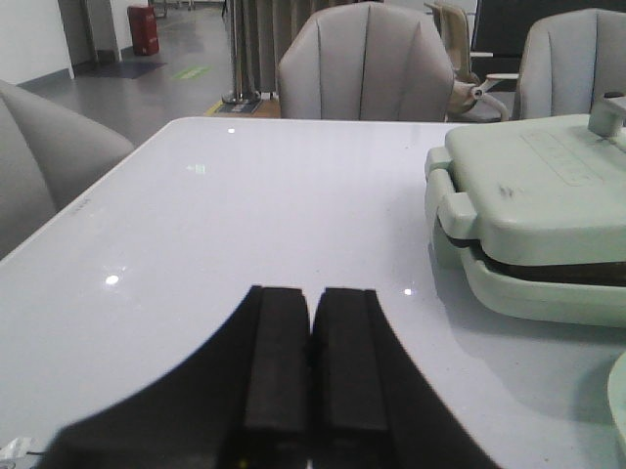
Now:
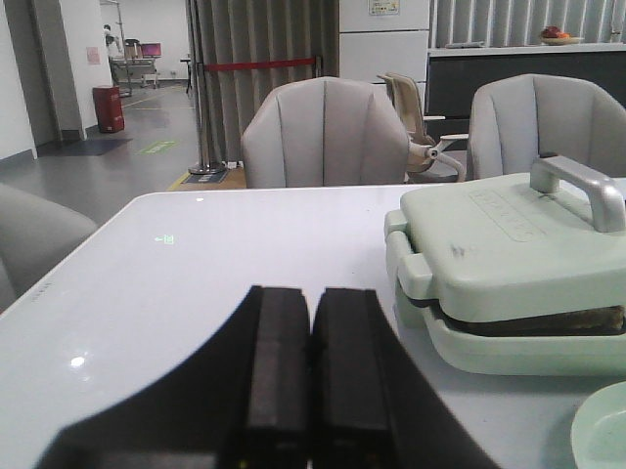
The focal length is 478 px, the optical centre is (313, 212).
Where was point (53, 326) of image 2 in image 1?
[92, 241]
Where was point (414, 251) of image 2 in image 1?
[456, 190]
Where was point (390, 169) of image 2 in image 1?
[431, 106]
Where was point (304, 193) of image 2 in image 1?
[341, 126]
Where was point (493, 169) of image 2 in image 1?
[542, 112]
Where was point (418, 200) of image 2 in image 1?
[464, 138]
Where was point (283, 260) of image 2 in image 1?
[317, 192]
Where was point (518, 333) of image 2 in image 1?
[563, 280]
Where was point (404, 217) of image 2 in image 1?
[448, 154]
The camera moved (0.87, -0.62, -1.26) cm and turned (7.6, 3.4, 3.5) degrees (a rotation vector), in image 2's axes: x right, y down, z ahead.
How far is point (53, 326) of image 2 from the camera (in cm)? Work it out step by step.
Match in image 1: (92, 241)
Lens distortion: small
With the camera's turn undone = (92, 241) rotated by (-7.6, -3.4, -3.5) degrees = (56, 323)
Parallax in x = 56 - 53 = 3 px, too small to triangulate
Estimated depth ≈ 49.6 cm
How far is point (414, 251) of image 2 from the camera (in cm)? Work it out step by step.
Match in image 1: (456, 190)
Lens distortion: small
With the camera's turn undone = (456, 190) rotated by (-7.6, -3.4, -3.5) degrees = (426, 246)
Parallax in x = 426 - 414 = 12 px
Pixels from centre = 426 - 313 = 113 px
Depth = (focal length × move right - pixels from centre × move ahead) / parallax = (478 × 0.87 - 113 × (-1.26)) / 12 = (415.86 - (-142.38)) / 12 = 558.24 / 12 = 46.5 cm
